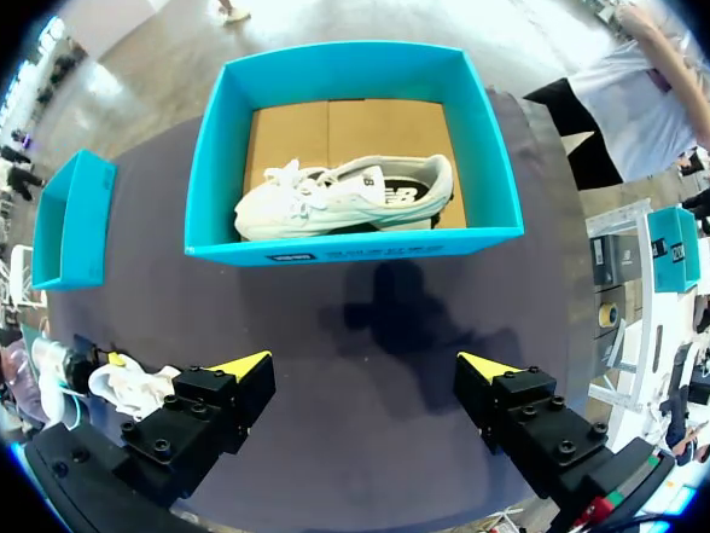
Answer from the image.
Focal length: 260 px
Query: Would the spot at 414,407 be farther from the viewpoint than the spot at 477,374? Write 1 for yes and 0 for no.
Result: 1
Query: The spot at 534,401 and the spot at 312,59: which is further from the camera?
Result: Between the spot at 534,401 and the spot at 312,59, the one lying at greater depth is the spot at 312,59.
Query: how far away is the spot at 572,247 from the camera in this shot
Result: The spot at 572,247 appears at a camera distance of 36.4 cm.
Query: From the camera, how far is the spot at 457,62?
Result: The scene depth at the spot at 457,62 is 27.2 cm.
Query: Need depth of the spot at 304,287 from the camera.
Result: The distance between the camera and the spot at 304,287 comes out to 36.6 cm.
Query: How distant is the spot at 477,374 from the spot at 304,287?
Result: The vector from the spot at 304,287 to the spot at 477,374 has a length of 30.6 cm.
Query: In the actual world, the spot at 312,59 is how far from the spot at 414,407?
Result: A string stretched from the spot at 312,59 to the spot at 414,407 would measure 55.6 cm.
